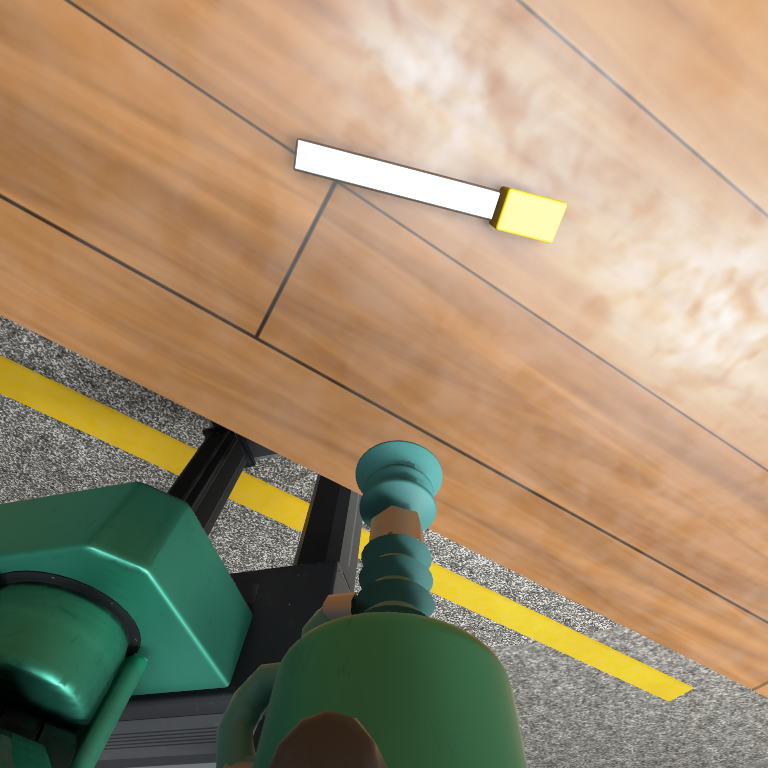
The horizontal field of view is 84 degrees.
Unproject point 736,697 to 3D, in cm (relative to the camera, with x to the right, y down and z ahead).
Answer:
(169.0, 150.3, 203.7)

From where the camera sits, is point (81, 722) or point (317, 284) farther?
point (81, 722)

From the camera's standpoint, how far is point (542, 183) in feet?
0.958

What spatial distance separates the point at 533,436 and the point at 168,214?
35.0 centimetres

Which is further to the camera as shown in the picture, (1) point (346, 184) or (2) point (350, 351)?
(2) point (350, 351)

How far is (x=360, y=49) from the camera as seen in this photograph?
26.2 cm

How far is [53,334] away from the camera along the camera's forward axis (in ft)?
1.186

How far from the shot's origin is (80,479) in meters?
1.573

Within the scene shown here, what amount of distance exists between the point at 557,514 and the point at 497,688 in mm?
412

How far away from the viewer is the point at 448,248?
0.315 meters

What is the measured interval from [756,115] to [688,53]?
6.1 centimetres

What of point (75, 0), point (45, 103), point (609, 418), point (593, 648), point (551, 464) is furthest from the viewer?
point (593, 648)

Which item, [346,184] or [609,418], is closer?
[346,184]

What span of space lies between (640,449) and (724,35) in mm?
302

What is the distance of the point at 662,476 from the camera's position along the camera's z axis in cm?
40.3

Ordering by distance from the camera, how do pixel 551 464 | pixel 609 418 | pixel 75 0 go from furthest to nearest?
pixel 551 464 → pixel 609 418 → pixel 75 0

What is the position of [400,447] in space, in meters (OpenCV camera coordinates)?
(0.004, 0.017, 0.115)

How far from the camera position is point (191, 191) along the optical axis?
0.304 m

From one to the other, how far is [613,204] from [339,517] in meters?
0.622

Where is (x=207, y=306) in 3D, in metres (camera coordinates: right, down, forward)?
(-0.143, -0.063, 0.344)

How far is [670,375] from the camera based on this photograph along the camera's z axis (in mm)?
354

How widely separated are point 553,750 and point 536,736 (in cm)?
18.4

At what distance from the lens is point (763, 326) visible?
0.331 m
